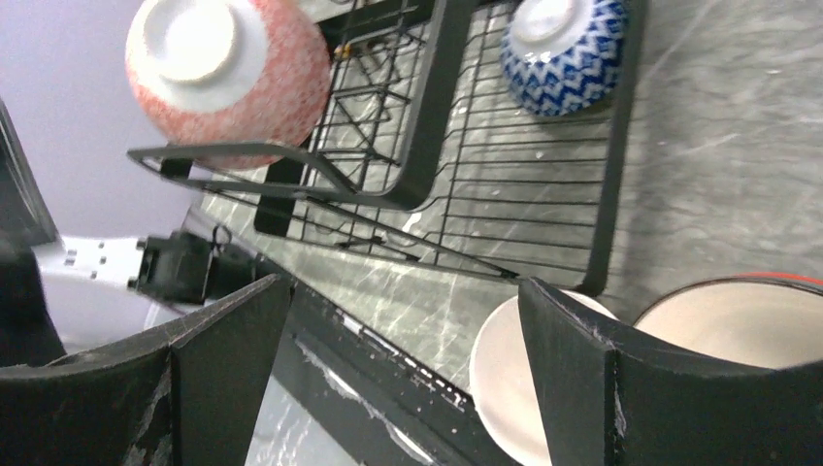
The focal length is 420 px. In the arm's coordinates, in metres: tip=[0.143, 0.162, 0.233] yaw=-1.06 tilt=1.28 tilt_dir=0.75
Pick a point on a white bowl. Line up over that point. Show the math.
White bowl: pixel (501, 383)
Where the gripper would land: (597, 331)
Offset right in the image ≈ -0.060 m
Offset up in the image ≈ -0.037 m
Image right, in the arm's axes = (cos(yaw), sin(yaw)) = (cos(-1.06), sin(-1.06)) = (0.489, -0.872)
Image up, in the arm's axes = (-sin(yaw), cos(yaw)) = (0.872, 0.489)
Move = offset right × image right + offset up × image up = -0.060 × (0.489, -0.872) + (-0.037) × (0.872, 0.489) = (-0.062, 0.034) m
New position = tip + move = (0.143, 0.162) + (-0.062, 0.034) = (0.081, 0.196) m
Distance to move = √((-0.062)² + 0.034²) = 0.071 m
Lined up already (within 0.02 m)? 0.071 ≥ 0.02, so no
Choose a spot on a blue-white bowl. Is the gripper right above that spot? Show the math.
Blue-white bowl: pixel (561, 43)
Where the gripper would land: (597, 331)
Offset right in the image ≈ 0.023 m (measured parallel to the ground, though from here the point appears left of the landing spot)
Offset up in the image ≈ 0.204 m
Image right, in the arm's axes = (cos(yaw), sin(yaw)) = (cos(-1.06), sin(-1.06)) = (0.489, -0.872)
Image up, in the arm's axes = (-sin(yaw), cos(yaw)) = (0.872, 0.489)
Move = offset right × image right + offset up × image up = 0.023 × (0.489, -0.872) + 0.204 × (0.872, 0.489) = (0.189, 0.080) m
New position = tip + move = (0.143, 0.162) + (0.189, 0.080) = (0.332, 0.242) m
Distance to move = √(0.189² + 0.080²) = 0.205 m
Lined up (within 0.02 m)? 0.205 ≥ 0.02, so no
